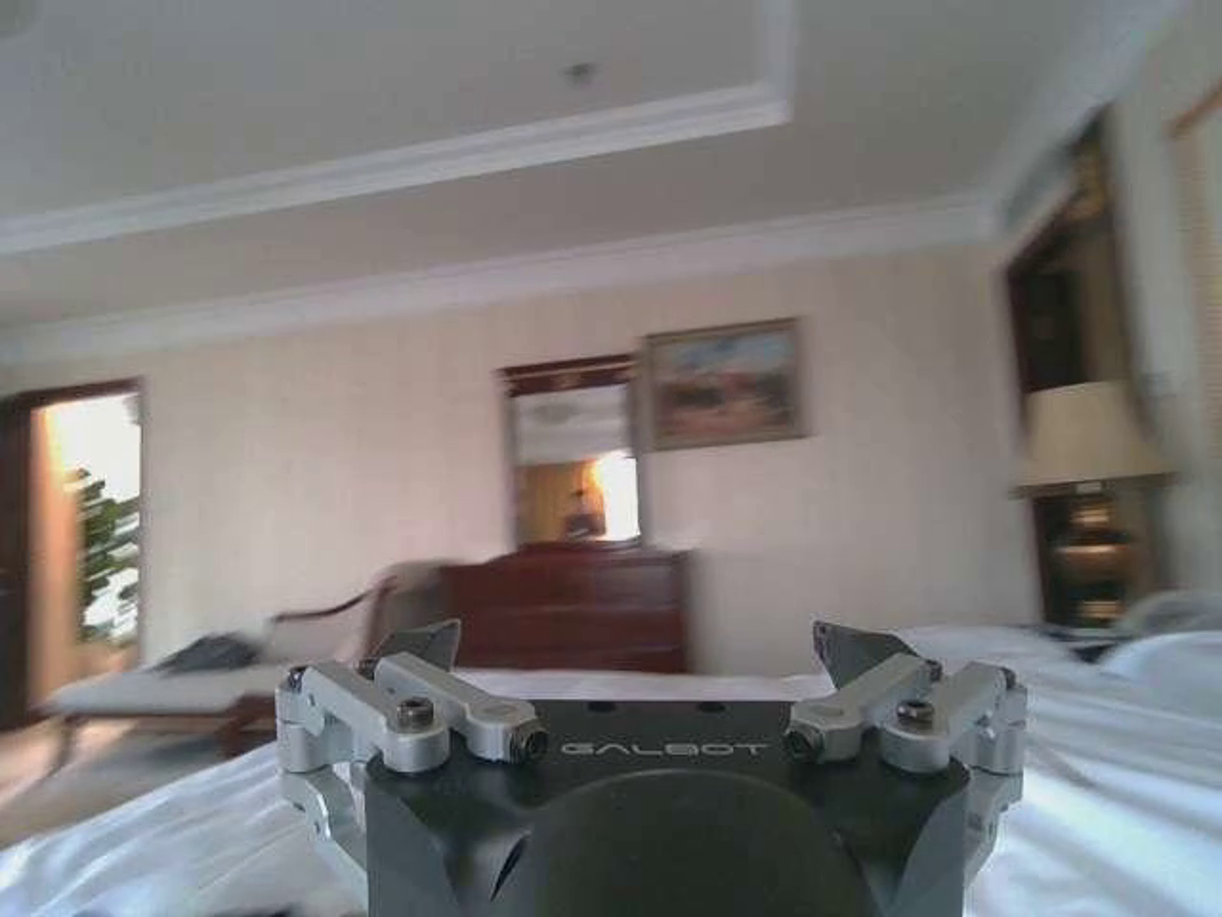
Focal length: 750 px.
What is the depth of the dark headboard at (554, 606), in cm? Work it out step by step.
Actual span ~ 108.7 cm
Edges: (443, 604), (683, 609)
Span in the image = sqrt((683 - 443)**2 + (609 - 604)**2) = 240 px
Depth = focal length * actual span / span in the image = 750 * 108.7 / 240 = 339.7 cm
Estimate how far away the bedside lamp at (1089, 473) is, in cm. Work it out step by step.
Actual span ~ 54.3 cm
Edges: (1050, 389), (1133, 564)
Span in the image = sqrt((1133 - 1050)**2 + (564 - 389)**2) = 194 px
Depth = focal length * actual span / span in the image = 750 * 54.3 / 194 = 209.9 cm
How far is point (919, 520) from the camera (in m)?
3.416
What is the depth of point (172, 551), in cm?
420.1
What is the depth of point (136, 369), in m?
4.363
